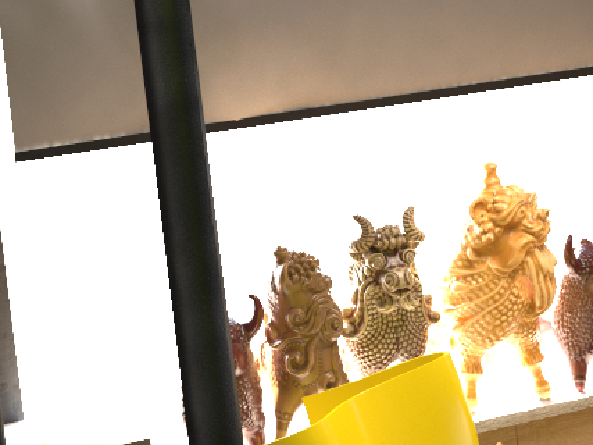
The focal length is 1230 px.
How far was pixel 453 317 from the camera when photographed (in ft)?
11.3

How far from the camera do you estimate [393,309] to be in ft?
10.8

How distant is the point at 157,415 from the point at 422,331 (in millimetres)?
791

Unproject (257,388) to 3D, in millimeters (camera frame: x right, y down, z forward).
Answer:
(-103, 408, 3195)

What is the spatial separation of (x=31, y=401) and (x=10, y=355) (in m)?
0.26

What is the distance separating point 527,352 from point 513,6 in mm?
1167

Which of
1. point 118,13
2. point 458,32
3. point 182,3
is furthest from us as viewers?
point 458,32

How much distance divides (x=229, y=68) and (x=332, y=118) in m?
0.58

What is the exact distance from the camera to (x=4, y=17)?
344cm

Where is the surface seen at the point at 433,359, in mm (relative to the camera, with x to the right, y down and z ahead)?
(297, 294, 2872)

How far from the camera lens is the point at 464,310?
133 inches

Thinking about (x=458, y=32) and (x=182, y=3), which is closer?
(x=182, y=3)

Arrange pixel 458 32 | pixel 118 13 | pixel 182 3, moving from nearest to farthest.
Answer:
pixel 182 3 < pixel 118 13 < pixel 458 32

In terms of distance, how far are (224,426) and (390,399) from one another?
243cm

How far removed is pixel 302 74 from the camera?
3801 millimetres

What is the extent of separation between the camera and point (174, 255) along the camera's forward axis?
10.1 inches

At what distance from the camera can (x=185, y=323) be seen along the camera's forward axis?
26 cm

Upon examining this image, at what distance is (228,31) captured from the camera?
12.0 feet

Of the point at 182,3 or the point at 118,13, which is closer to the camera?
the point at 182,3

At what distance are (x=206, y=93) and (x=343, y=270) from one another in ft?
2.88

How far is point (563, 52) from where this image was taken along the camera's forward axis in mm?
4127

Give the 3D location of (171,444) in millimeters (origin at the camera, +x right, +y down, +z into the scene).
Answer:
(-341, 588, 3425)
